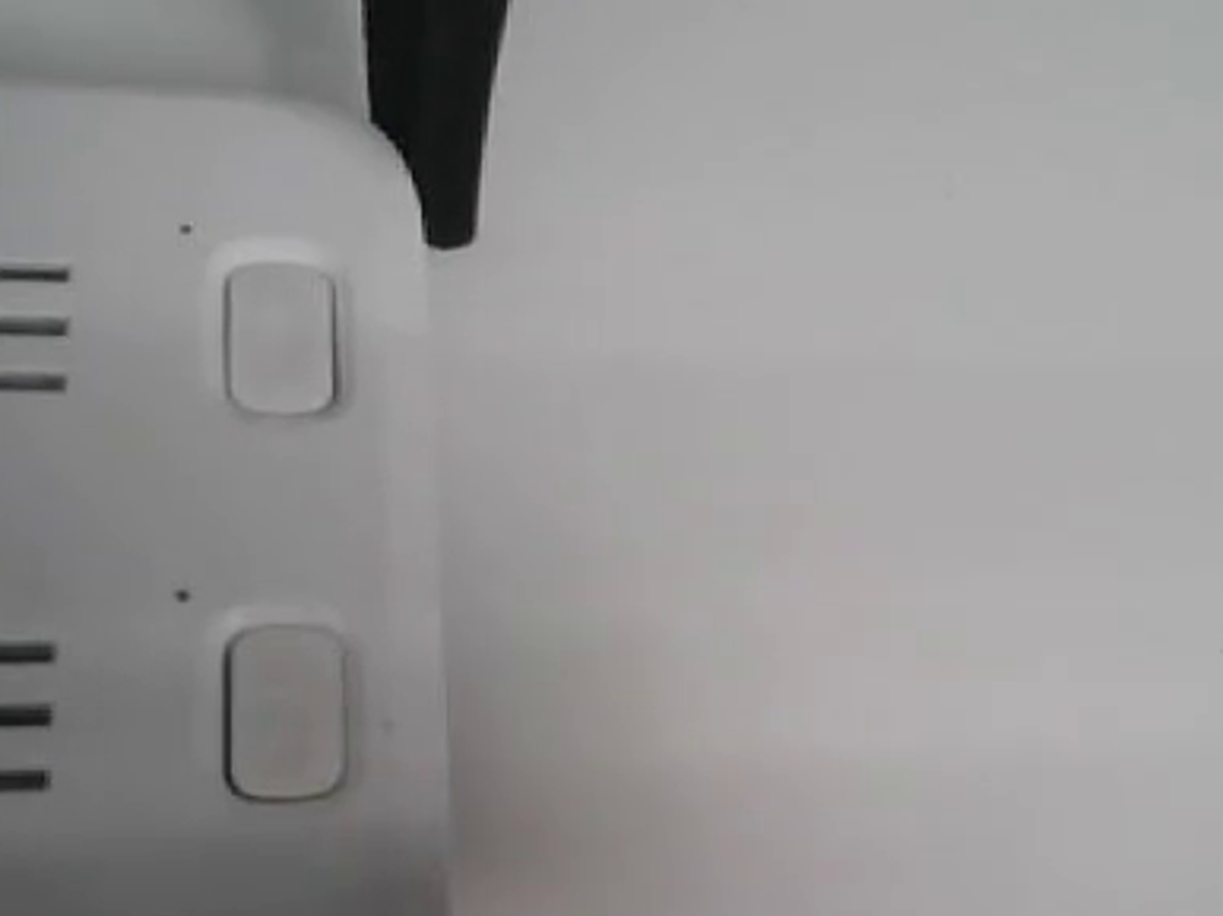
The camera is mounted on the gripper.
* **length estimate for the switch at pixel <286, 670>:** 1.8 cm
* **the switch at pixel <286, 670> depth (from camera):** 15.5 cm
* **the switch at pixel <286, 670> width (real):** 1.1 cm
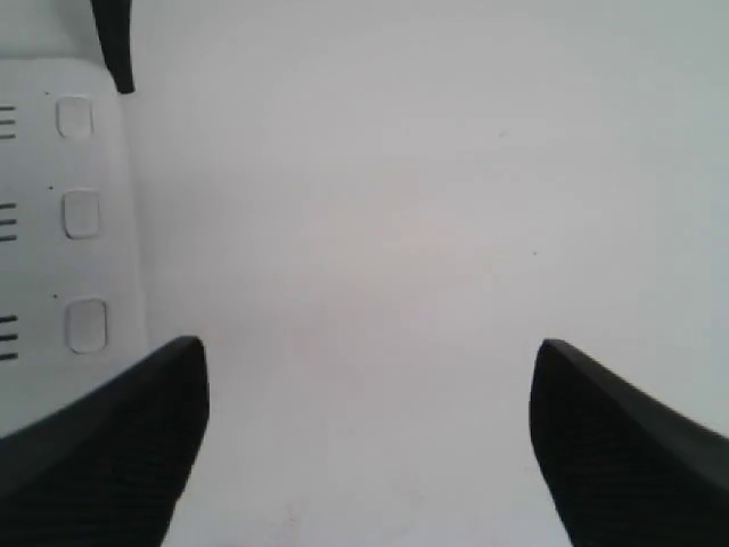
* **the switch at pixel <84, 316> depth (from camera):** 19.8 cm
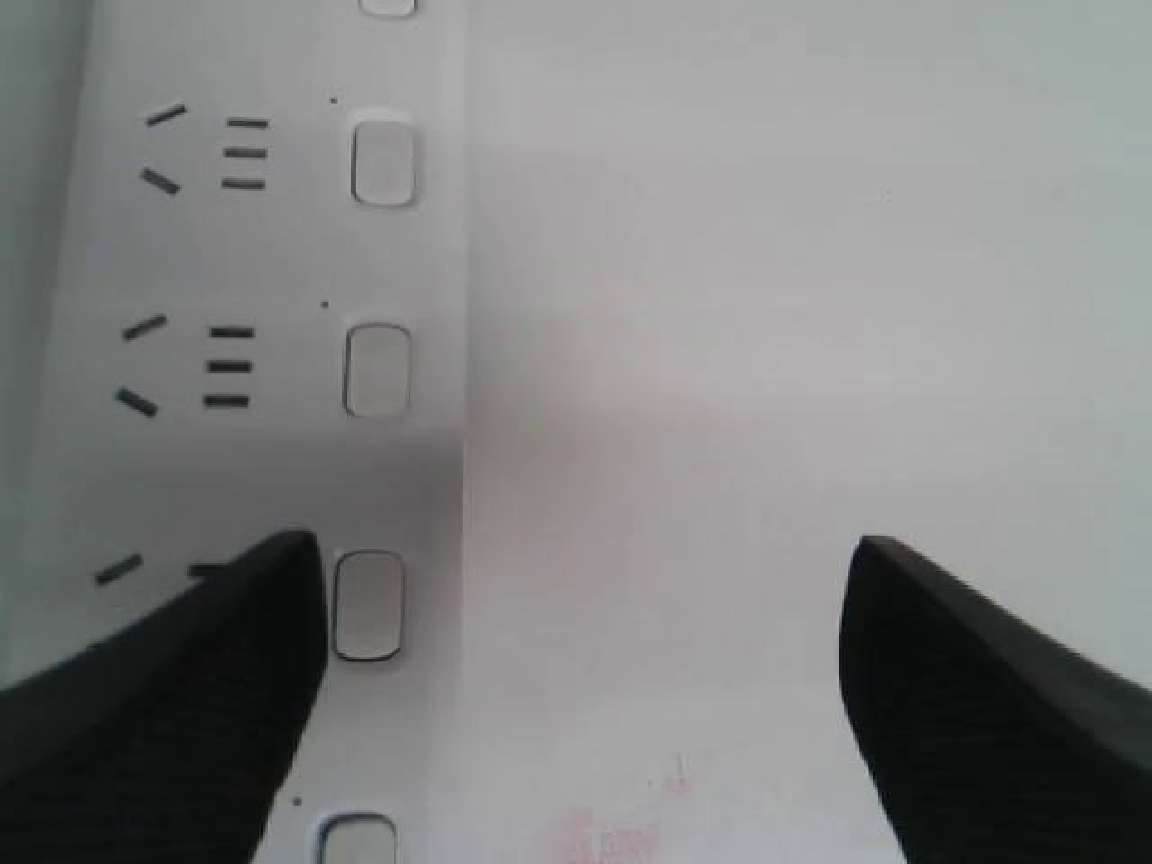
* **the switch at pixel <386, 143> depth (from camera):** 17.3 cm
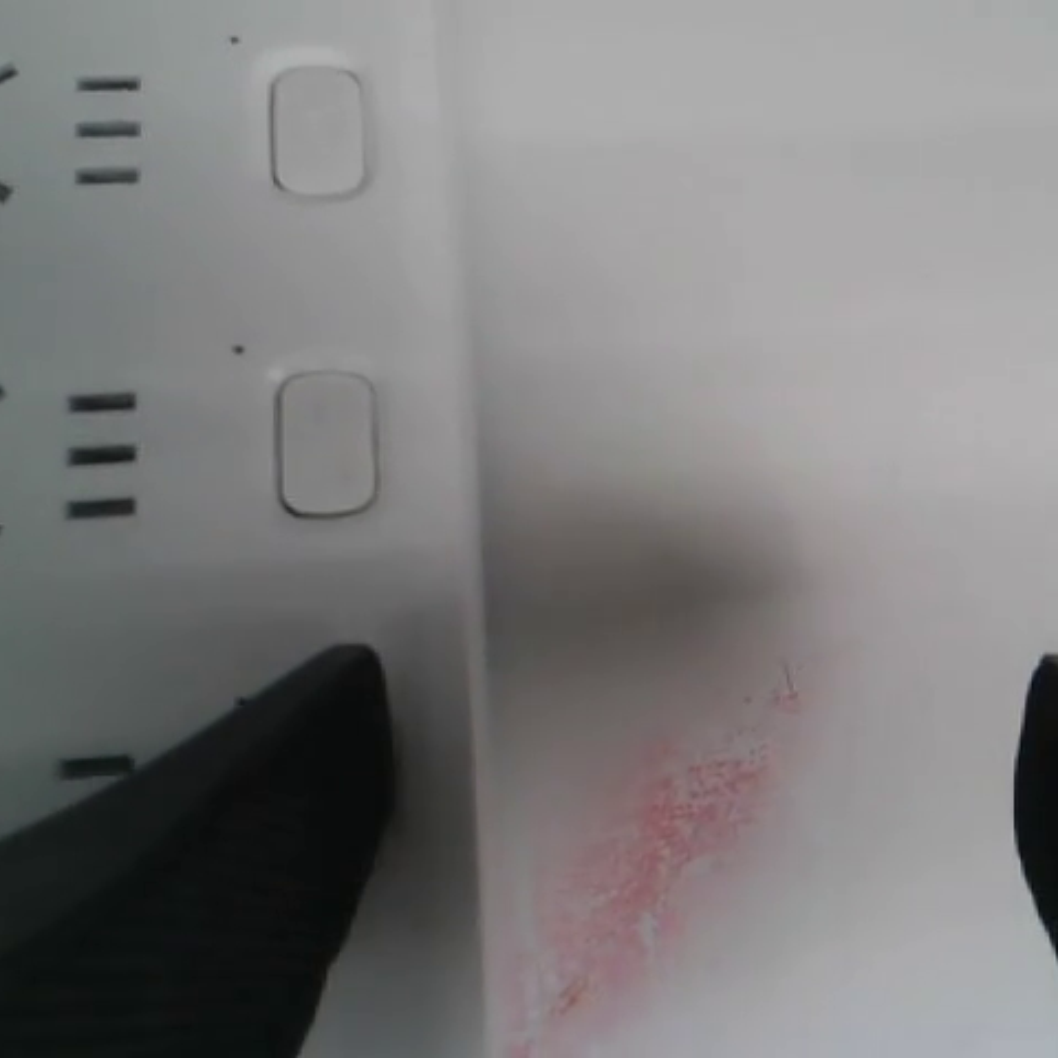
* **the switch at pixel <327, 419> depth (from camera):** 13.0 cm
